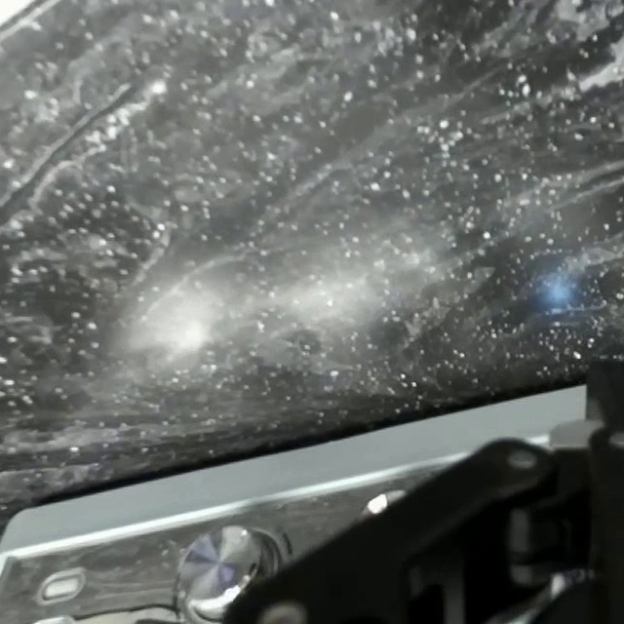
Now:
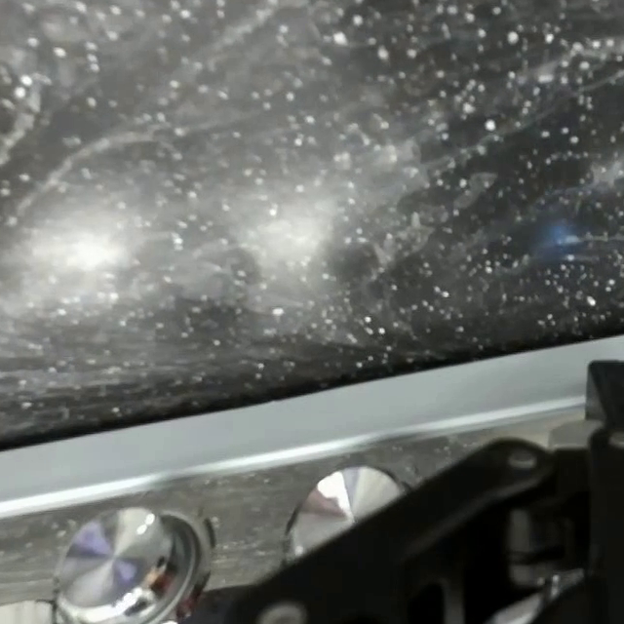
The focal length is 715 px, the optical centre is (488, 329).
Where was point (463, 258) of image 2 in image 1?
[473, 328]
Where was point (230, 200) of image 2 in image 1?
[299, 296]
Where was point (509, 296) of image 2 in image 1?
[511, 354]
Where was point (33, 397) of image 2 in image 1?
[150, 444]
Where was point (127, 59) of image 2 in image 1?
[229, 209]
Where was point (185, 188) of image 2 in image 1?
[267, 290]
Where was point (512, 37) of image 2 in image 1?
[497, 177]
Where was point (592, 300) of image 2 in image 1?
[578, 354]
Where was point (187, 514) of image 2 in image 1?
[269, 531]
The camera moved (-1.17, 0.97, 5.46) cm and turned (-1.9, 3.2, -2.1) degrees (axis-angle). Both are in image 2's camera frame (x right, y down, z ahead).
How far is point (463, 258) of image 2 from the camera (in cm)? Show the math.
In image 1: (473, 328)
Lens distortion: small
Corrected for the turn = (473, 328) rotated by (1.9, -3.2, 2.1) degrees = (433, 303)
Shift in y = 303 - 258 = 45 px
Pixels from centre = 303 - 329 = -26 px
Depth = (focal length · move down - pixels from centre · move ahead) / shift = (715 · 0.97 - (-26) · 5.46) / 45 = (693.55 - (-141.96)) / 45 = 835.51 / 45 = 18.6 cm
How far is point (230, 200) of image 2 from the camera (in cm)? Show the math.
In image 1: (299, 296)
Lens distortion: small
Corrected for the turn = (299, 296) rotated by (1.9, -3.2, 2.1) degrees = (257, 264)
Shift in y = 264 - 200 = 64 px
Pixels from centre = 264 - 329 = -65 px
Depth = (focal length · move down - pixels from centre · move ahead) / shift = (715 · 0.97 - (-65) · 5.46) / 64 = (693.55 - (-354.9)) / 64 = 1048.45 / 64 = 16.4 cm
